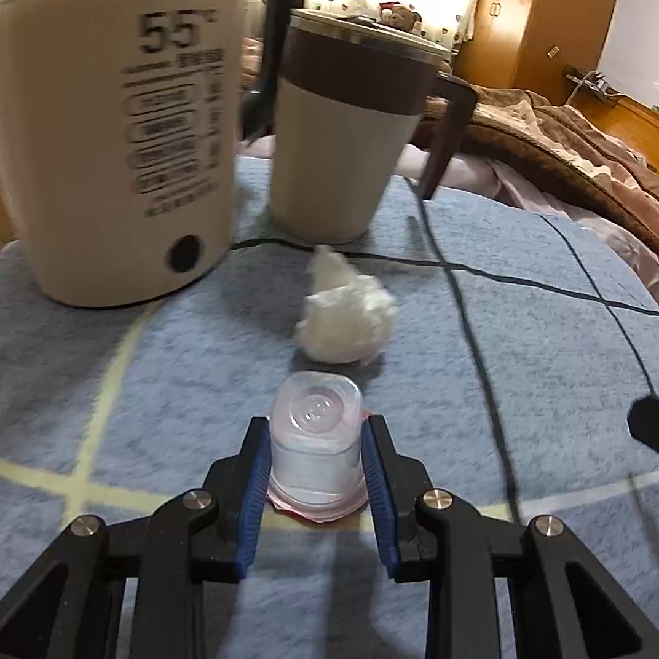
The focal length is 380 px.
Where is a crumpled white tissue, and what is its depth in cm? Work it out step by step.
Position in the image: (345, 319)
Endpoints: (336, 364), (357, 271)
Apparent size = sqrt((357 - 336)^2 + (364 - 271)^2) = 95 px
Actual size ≈ 3.9 cm
Depth = focal length * actual size / apparent size = 380 * 3.9 / 95 = 15.6 cm
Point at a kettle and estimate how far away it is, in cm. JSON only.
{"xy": [112, 134], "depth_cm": 11.4}
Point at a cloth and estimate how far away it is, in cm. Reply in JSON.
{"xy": [13, 399], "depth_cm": 12.2}
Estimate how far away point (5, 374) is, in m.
0.13
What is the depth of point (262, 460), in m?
0.10
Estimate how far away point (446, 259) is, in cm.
23.7
